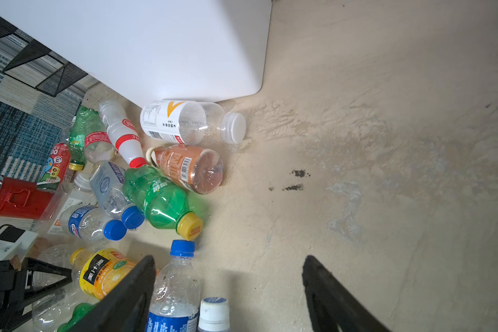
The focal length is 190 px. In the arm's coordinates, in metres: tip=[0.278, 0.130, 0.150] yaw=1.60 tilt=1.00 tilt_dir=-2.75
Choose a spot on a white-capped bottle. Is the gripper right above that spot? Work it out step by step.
White-capped bottle: at (189, 122)
Spot straight below the gripper: (290, 265)
Error right in the image ≈ -0.114 m
Error up in the image ≈ 0.178 m
Image right, in the arm's axes = (cos(yaw), sin(yaw)) = (cos(1.60), sin(1.60)) = (-0.029, 1.000)
Image up, in the arm's axes = (-sin(yaw), cos(yaw)) = (-1.000, -0.029)
Move = error right × image right + error up × image up = -0.114 × (-0.029, 1.000) + 0.178 × (-1.000, -0.029) = (-0.175, -0.119) m
Goal = tip + move = (0.278, 0.130) + (-0.175, -0.119) = (0.103, 0.011) m
Length of the move = √((-0.175)² + (-0.119)²) = 0.212 m
Lined up (within 0.02 m)? 0.212 ≥ 0.02, so no
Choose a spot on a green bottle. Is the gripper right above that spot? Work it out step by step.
Green bottle: at (157, 196)
Spot straight below the gripper: (290, 265)
Error right in the image ≈ -0.152 m
Error up in the image ≈ 0.075 m
Image right, in the arm's axes = (cos(yaw), sin(yaw)) = (cos(1.60), sin(1.60)) = (-0.029, 1.000)
Image up, in the arm's axes = (-sin(yaw), cos(yaw)) = (-1.000, -0.029)
Move = error right × image right + error up × image up = -0.152 × (-0.029, 1.000) + 0.075 × (-1.000, -0.029) = (-0.071, -0.154) m
Goal = tip + move = (0.278, 0.130) + (-0.071, -0.154) = (0.207, -0.024) m
Length of the move = √((-0.071)² + (-0.154)²) = 0.170 m
Lined up (within 0.02 m)? 0.170 ≥ 0.02, so no
